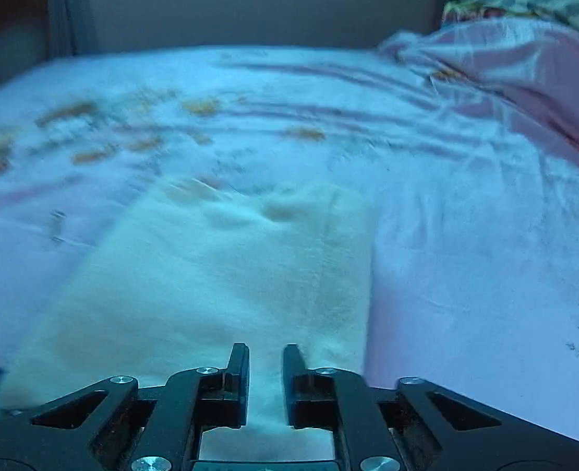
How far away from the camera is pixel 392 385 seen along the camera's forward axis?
0.664ft

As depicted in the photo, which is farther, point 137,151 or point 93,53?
point 93,53

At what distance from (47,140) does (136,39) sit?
4.964 feet

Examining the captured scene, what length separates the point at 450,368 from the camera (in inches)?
8.30

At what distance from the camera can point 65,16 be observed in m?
1.50

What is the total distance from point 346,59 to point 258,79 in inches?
11.70

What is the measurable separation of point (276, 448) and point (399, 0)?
1873 mm

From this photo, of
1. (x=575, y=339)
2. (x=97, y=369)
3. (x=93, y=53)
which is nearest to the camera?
(x=97, y=369)

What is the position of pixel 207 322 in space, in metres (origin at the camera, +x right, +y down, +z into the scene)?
(-0.046, 0.048, 0.210)

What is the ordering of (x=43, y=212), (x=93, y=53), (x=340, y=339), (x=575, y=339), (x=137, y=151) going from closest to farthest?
(x=340, y=339) < (x=575, y=339) < (x=43, y=212) < (x=137, y=151) < (x=93, y=53)

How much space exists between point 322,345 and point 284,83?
0.60 meters

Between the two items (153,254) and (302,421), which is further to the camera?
(153,254)

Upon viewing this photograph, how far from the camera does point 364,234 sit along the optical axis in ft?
0.88

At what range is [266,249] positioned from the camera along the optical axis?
263 millimetres

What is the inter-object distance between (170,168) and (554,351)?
0.40m

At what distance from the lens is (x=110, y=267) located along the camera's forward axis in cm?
22.7

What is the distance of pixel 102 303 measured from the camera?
8.04 inches

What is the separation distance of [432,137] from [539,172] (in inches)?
6.07

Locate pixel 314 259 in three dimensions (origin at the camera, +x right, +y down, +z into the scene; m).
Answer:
(0.016, 0.015, 0.253)

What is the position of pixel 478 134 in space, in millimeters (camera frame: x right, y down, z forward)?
(280, -151, 516)

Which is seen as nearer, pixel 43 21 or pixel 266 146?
pixel 266 146

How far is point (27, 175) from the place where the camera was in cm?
40.4

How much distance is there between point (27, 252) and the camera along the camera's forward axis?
0.28 metres
